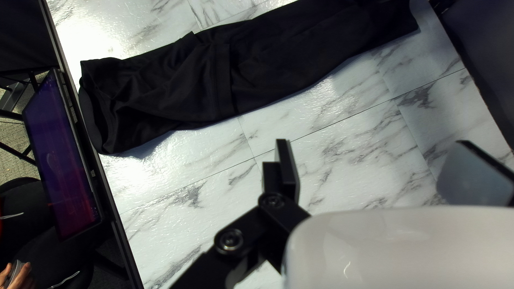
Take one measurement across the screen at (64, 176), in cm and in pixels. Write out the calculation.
True span: about 35.2 cm
Endpoints: (39, 89), (81, 231)
Apparent span = sqrt((81 - 39)^2 + (231 - 89)^2) = 148 px
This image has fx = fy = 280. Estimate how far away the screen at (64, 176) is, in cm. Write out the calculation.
Depth = focal length * true span / apparent span = 280 * 35.2 / 148 = 66.6 cm
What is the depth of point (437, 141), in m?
0.554
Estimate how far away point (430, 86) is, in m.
0.567
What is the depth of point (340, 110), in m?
0.577
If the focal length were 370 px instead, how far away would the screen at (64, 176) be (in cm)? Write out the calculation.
Depth = focal length * true span / apparent span = 370 * 35.2 / 148 = 88.0 cm
